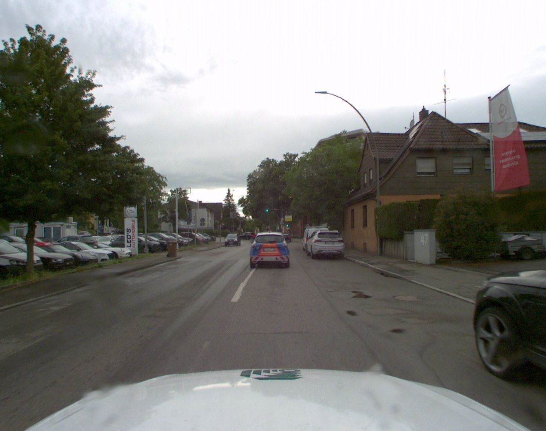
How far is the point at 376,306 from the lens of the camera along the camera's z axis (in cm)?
734

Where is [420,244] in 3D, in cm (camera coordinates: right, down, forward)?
(659, 130, 1649)

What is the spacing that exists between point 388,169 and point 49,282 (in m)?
19.3

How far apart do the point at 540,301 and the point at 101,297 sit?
9.37 m

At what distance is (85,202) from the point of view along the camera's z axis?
517 inches

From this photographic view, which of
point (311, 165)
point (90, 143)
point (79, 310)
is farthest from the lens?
point (311, 165)

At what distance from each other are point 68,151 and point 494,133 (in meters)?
16.9

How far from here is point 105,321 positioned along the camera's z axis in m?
6.62

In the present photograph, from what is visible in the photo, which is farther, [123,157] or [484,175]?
[484,175]

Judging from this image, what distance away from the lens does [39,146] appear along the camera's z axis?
36.6 feet

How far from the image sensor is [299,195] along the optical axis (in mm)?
33223

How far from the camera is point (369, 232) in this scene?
2430 cm

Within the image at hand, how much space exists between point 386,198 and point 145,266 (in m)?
14.5

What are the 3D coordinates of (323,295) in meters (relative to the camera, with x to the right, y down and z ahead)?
(1.22, 1.91, 8.81)

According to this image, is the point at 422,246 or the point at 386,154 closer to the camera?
the point at 422,246

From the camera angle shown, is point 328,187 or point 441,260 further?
point 328,187

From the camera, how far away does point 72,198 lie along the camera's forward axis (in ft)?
42.4

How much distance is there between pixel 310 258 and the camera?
68.1 feet

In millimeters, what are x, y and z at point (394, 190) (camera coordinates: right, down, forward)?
(7451, -1493, 22693)

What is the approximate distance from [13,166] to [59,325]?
6.43 m

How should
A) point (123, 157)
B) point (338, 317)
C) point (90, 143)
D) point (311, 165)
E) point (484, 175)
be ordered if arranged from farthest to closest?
point (311, 165), point (484, 175), point (123, 157), point (90, 143), point (338, 317)

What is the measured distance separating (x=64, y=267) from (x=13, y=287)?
557 centimetres

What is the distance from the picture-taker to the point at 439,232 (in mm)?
16043
